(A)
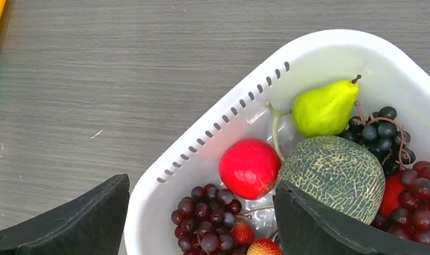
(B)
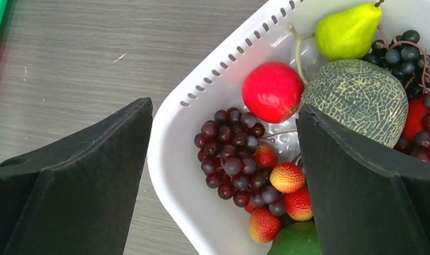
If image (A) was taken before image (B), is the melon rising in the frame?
yes
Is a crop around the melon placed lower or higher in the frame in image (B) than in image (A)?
higher
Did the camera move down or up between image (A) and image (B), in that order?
down
